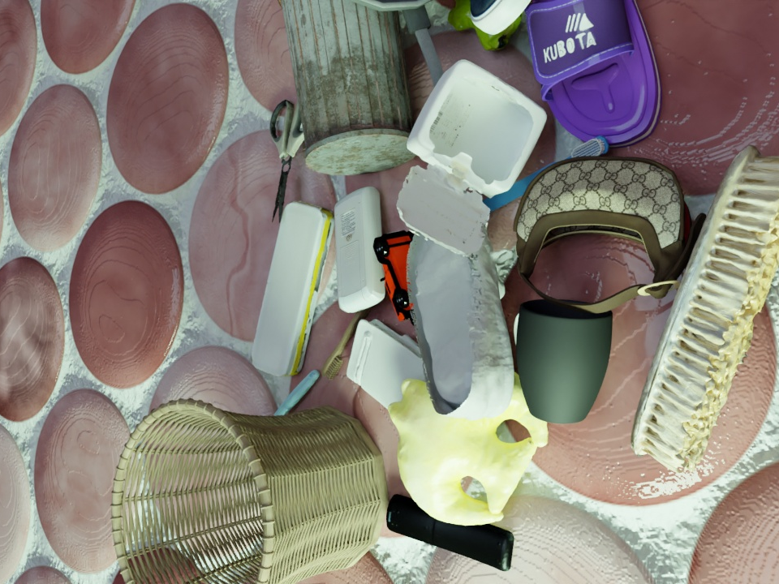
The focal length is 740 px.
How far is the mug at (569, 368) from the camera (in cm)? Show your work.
Edge pixels: (556, 303), (556, 424)
Actual size across the line of sight ≈ 11.2 cm
Size in the image = 424 - 303 = 121 px
Distance from the camera = focal length × actual size / size in the image = 740 × 11.2 / 121 = 68.5 cm
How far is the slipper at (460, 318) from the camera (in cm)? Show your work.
Edge pixels: (429, 237), (463, 418)
Actual size across the line of sight ≈ 17.7 cm
Size in the image = √((463 - 429)² + (418 - 237)²) = 184 px
Distance from the camera = focal length × actual size / size in the image = 740 × 17.7 / 184 = 71.2 cm
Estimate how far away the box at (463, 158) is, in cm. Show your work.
Edge pixels: (502, 80), (419, 236)
Actual size across the line of sight ≈ 16.6 cm
Size in the image = √((502 - 419)² + (236 - 80)²) = 177 px
Distance from the camera = focal length × actual size / size in the image = 740 × 16.6 / 177 = 69.4 cm
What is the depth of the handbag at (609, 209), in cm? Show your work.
Edge pixels: (513, 227), (702, 227)
Actual size across the line of sight ≈ 16.5 cm
Size in the image = 702 - 513 = 189 px
Distance from the camera = focal length × actual size / size in the image = 740 × 16.5 / 189 = 64.6 cm
